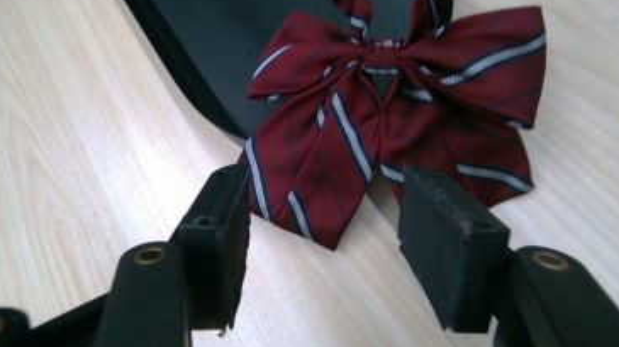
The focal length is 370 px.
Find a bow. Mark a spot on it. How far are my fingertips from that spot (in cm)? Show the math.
Where the fingertips would meet: at (318, 185), depth ≈ 11.2 cm
Bow: at (343, 132), depth ≈ 16.8 cm
Ahead = object depth − fingertip depth = 16.8 − 11.2 = 5.6 cm
Right of the fingertips ≈ 1.6 cm
Down from the fingertips ≈ -2.1 cm
Total distance = √(ahead² + right² + down²) = √(5.6² + 1.6² + (-2.1)²) = 6.2 cm
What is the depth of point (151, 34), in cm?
24.9
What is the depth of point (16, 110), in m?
0.26
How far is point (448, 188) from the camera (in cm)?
8.5
